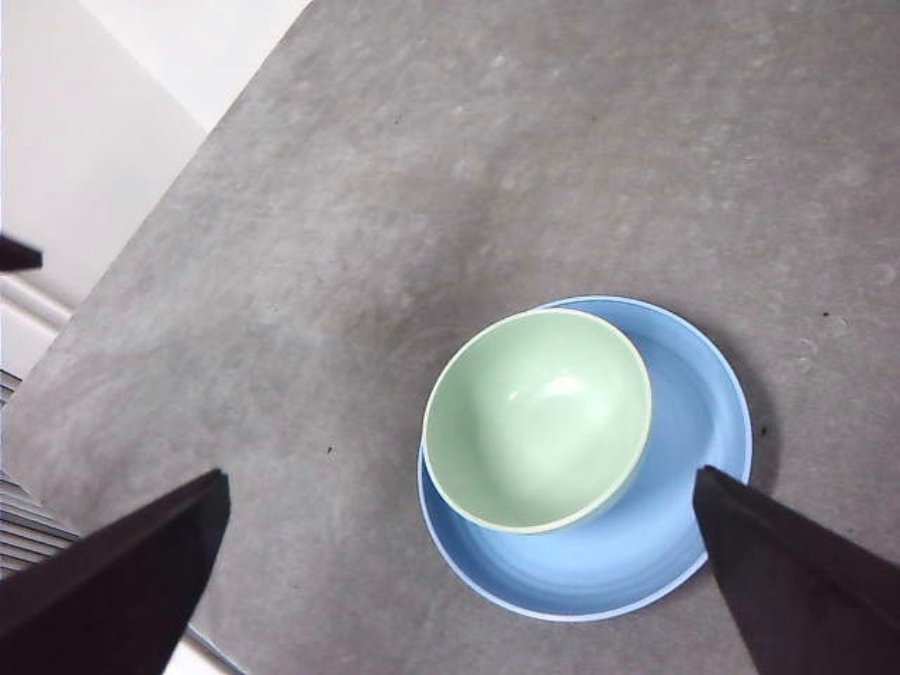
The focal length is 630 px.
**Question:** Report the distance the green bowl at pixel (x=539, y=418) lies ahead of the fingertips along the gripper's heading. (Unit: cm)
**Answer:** Projected onto the approach axis, the distance from the fingertips to the green bowl at pixel (x=539, y=418) comes to 26.2 cm.

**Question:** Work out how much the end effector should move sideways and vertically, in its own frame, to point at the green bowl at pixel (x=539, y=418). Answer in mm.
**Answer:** To line the gripper up with the green bowl at pixel (x=539, y=418) in its own frame, it should move 51 mm to the right and 128 mm down.

